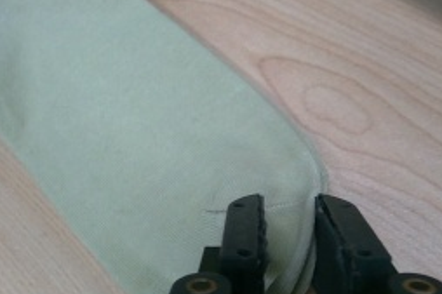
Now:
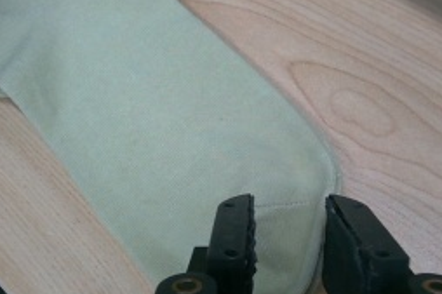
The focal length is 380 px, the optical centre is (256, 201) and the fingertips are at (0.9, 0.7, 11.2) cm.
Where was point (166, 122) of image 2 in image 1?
[137, 126]
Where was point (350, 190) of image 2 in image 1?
[331, 191]
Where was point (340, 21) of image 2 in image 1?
[311, 13]
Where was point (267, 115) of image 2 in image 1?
[242, 113]
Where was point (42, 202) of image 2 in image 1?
[9, 216]
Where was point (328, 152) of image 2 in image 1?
[309, 149]
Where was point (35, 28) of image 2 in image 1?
out of view
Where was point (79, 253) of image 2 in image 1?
[46, 267]
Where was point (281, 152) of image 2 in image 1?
[258, 152]
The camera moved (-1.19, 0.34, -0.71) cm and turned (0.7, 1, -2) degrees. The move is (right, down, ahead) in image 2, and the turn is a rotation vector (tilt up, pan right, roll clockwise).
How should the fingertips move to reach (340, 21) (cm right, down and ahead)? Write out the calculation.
Same point in image 1: (311, 13)
Lens distortion: small
With the camera's turn undone = (311, 13) rotated by (-0.7, -1, 2) degrees = (310, 21)
Shift in x = 310 - 340 = -30 px
Pixels from centre = 310 - 256 = 54 px
Depth = (focal length · move right - pixels from centre · move ahead) / shift = (380 · (-1.19) - 54 · (-0.71)) / (-30) = (-452.2 - (-38.34)) / (-30) = -413.86 / (-30) = 13.8 cm
Right of the camera = (x - centre x) · depth / focal length = (340 - 256) · 13.8 / 380 = 3.1 cm
Down from the camera = (y - centre y) · depth / focal length = (21 - 201) · 13.8 / 380 = -6.5 cm
From the fingertips = (right, down, depth) - fingertips = (3.1, -6.5, 13.8) - (0.9, 0.7, 11.2) = (2.2, -7.2, 2.6) cm
Between the fingers? no
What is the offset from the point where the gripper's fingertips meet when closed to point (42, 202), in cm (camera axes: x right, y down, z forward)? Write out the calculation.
Same point in image 1: (9, 216)
Lens distortion: small
With the camera's turn undone = (9, 216) rotated by (-0.7, -1, 2) degrees = (-1, 212)
Shift in x = -1 - 42 = -43 px
Pixels from centre = -1 - 256 = -257 px
Depth = (focal length · move right - pixels from centre · move ahead) / shift = (380 · (-1.19) - (-257) · (-0.71)) / (-43) = (-452.2 - 182.47) / (-43) = -634.67 / (-43) = 14.8 cm
Right of the camera = (x - centre x) · depth / focal length = (42 - 256) · 14.8 / 380 = -8.3 cm
Down from the camera = (y - centre y) · depth / focal length = (202 - 201) · 14.8 / 380 = 0.0 cm
From the fingertips = (right, down, depth) - fingertips = (-8.3, 0.0, 14.8) - (0.9, 0.7, 11.2) = (-9.2, -0.7, 3.6) cm
Between the fingers? no
